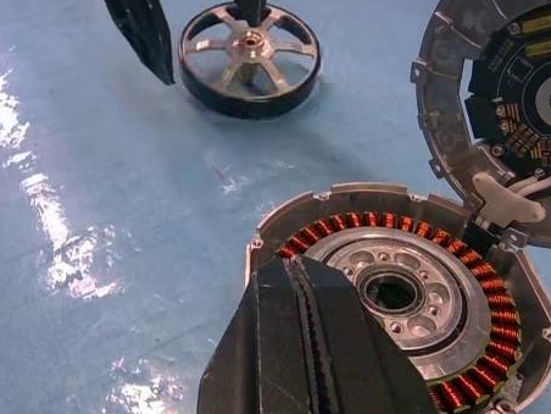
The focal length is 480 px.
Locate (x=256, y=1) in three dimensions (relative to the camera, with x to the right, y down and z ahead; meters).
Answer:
(-0.011, -0.116, 0.273)

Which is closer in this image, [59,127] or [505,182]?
[505,182]

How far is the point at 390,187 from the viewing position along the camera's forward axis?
18.7 cm

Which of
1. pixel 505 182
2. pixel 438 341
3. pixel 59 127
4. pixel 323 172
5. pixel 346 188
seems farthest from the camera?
pixel 59 127

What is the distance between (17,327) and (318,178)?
152mm

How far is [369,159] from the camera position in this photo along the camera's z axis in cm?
25.8

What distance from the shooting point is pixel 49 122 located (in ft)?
0.915

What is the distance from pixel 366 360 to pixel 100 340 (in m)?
0.132

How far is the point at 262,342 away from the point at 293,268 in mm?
24

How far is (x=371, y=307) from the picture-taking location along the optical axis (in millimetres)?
151

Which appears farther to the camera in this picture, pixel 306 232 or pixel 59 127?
pixel 59 127

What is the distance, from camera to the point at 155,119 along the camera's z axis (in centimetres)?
28.1

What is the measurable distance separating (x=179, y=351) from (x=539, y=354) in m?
0.114

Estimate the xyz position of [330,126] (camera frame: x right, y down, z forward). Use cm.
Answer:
(3.1, -4.6, 27.8)

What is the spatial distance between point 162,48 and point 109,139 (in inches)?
2.32

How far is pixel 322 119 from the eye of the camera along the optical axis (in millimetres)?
283

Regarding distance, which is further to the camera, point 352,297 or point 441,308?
point 441,308

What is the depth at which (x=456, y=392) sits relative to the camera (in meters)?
0.133

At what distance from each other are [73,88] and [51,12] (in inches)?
5.72

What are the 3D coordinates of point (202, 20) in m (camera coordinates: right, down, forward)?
(-0.046, -0.117, 0.300)

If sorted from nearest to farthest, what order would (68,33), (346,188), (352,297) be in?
(352,297) → (346,188) → (68,33)

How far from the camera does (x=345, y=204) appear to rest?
188 mm

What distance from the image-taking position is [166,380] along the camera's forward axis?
0.162 meters
